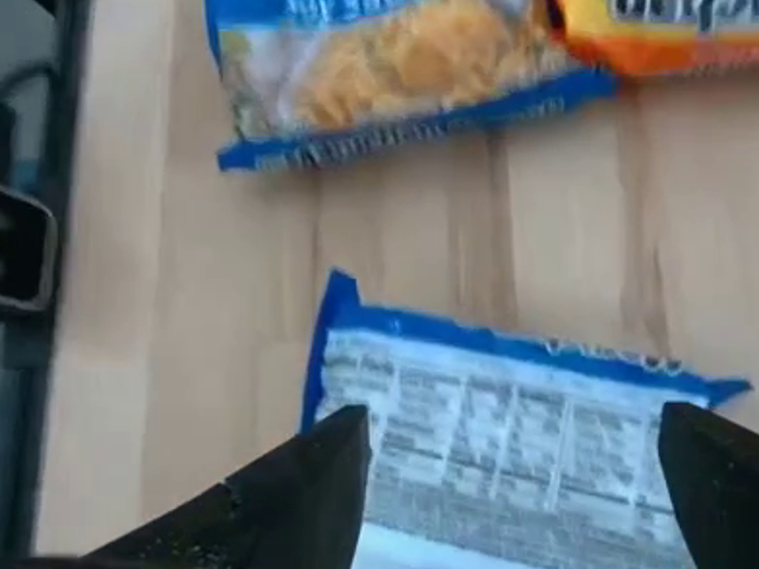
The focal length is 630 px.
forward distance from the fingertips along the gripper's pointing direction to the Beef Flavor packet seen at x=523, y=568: 3.7 centimetres.
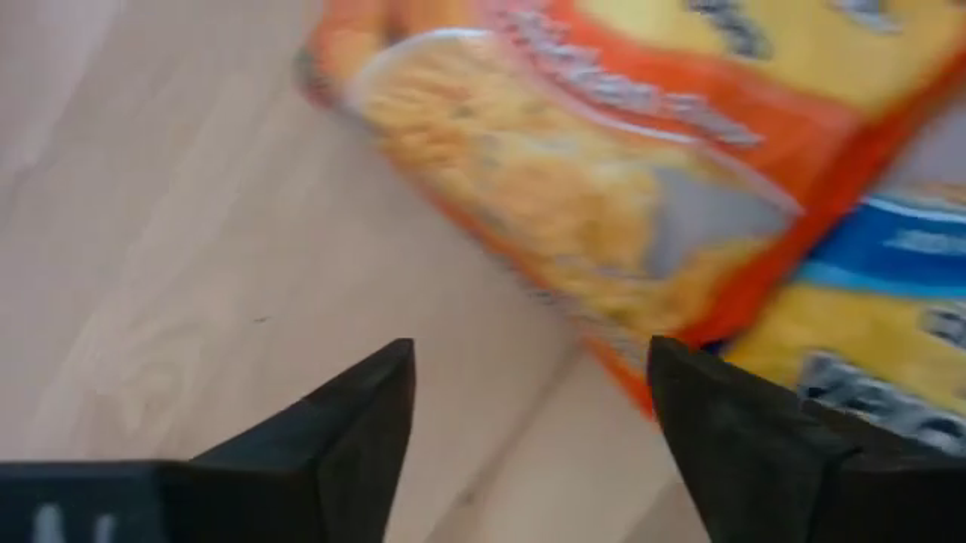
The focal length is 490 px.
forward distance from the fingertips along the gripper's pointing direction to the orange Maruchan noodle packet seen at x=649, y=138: 2.1 centimetres.
